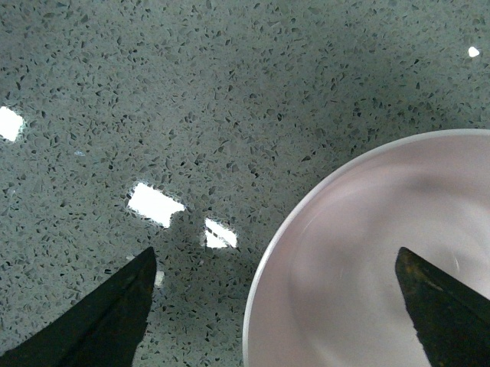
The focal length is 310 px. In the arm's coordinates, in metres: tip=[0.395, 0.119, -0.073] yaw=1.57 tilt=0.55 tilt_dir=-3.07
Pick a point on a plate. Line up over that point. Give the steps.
Plate: pixel (325, 305)
Spot straight below the gripper: (269, 255)
Gap right in the image ≈ 0.025 m
Gap up in the image ≈ -0.025 m
Image right, in the arm's axes = (cos(yaw), sin(yaw)) = (cos(1.57), sin(1.57)) = (0.001, 1.000)
Image up, in the arm's axes = (-sin(yaw), cos(yaw)) = (-1.000, 0.001)
Move = gap right × image right + gap up × image up = 0.025 × (0.001, 1.000) + (-0.025) × (-1.000, 0.001) = (0.025, 0.025) m
Target = tip + move = (0.395, 0.119) + (0.025, 0.025) = (0.420, 0.144) m
Length of the move = √(0.025² + 0.025²) = 0.035 m
Lined up before the move (within 0.02 m)? 0.035 ≥ 0.02, so no
